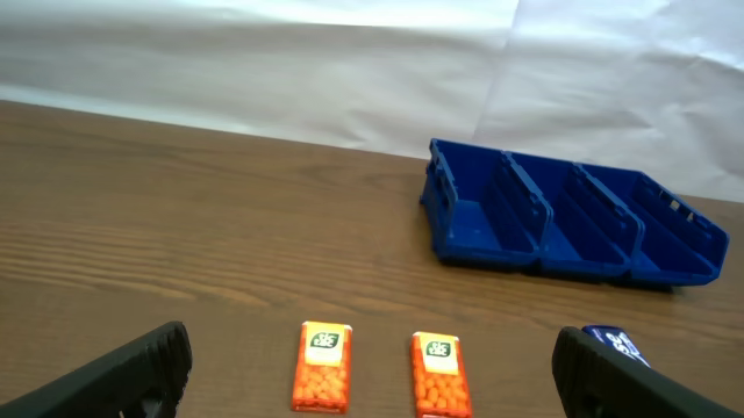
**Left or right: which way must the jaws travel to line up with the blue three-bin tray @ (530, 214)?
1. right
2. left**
1

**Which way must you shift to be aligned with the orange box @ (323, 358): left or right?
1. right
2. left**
2

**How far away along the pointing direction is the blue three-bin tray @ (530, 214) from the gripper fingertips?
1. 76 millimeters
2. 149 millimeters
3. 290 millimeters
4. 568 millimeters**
3

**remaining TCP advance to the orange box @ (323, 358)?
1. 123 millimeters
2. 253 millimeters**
1

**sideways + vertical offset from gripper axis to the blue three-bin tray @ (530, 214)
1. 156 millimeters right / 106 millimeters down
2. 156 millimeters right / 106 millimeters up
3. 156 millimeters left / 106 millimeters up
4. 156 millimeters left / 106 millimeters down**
1

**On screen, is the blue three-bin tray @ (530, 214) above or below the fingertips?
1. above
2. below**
1

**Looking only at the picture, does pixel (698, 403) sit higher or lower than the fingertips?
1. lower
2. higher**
1

